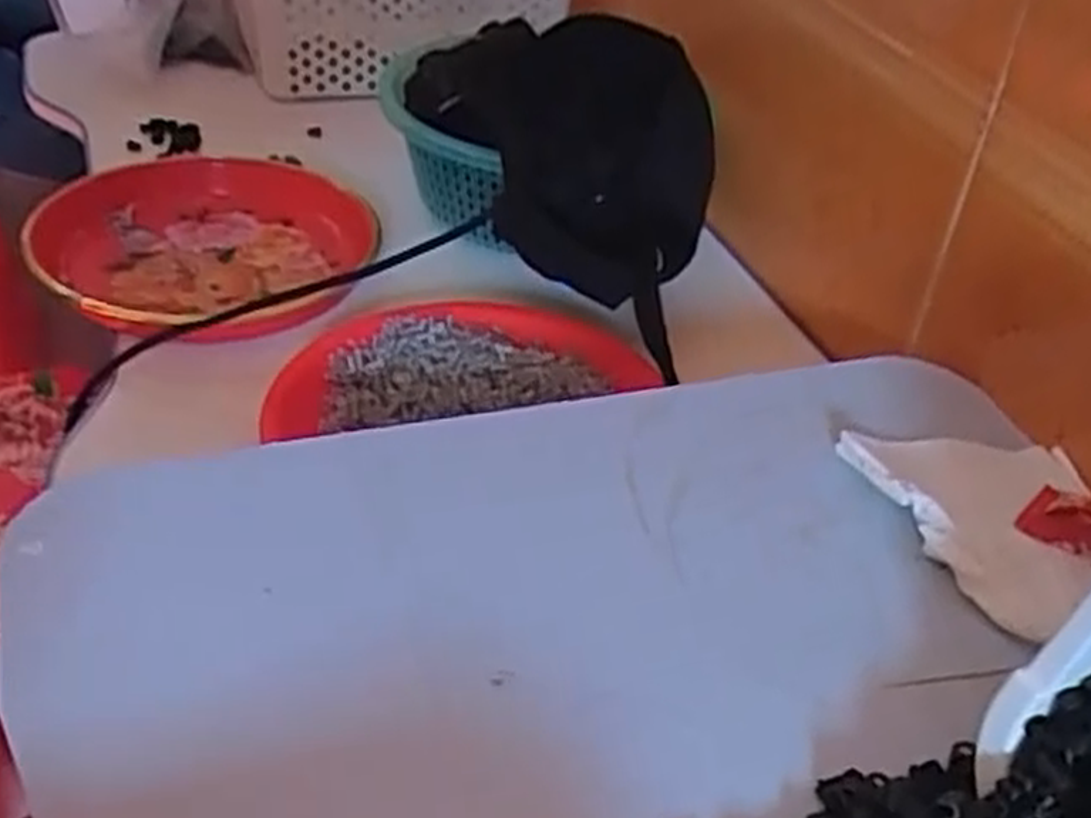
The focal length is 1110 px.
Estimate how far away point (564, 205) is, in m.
0.669
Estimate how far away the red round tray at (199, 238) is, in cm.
76.6
